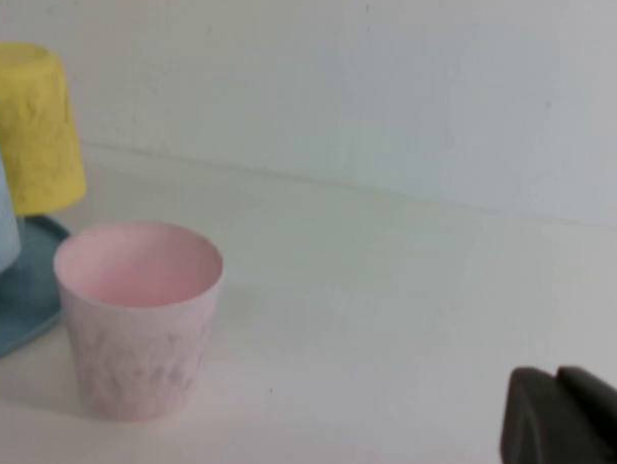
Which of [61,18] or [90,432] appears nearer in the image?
[90,432]

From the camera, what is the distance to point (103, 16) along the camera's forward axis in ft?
1.798

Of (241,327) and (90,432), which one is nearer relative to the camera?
(90,432)

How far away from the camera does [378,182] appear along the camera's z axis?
24.82 inches

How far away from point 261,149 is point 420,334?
10.66 inches

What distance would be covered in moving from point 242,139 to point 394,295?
238 mm

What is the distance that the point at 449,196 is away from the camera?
0.637 meters

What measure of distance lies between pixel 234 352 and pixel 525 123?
0.381 m

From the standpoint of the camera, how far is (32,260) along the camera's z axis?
16.18 inches

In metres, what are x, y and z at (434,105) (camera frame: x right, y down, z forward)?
(0.120, -0.120, 0.590)

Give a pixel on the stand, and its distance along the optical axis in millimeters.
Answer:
(25, 294), 381 millimeters

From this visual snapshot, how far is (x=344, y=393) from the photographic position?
0.363 meters

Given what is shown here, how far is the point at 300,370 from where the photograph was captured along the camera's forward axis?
37.3 centimetres

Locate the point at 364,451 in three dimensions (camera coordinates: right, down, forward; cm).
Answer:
(3.0, 11.8, 32.8)

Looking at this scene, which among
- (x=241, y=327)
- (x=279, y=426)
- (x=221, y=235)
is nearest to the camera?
(x=279, y=426)

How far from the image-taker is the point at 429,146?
611 mm

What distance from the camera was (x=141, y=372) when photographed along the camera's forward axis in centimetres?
28.7

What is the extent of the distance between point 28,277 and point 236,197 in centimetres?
20.3
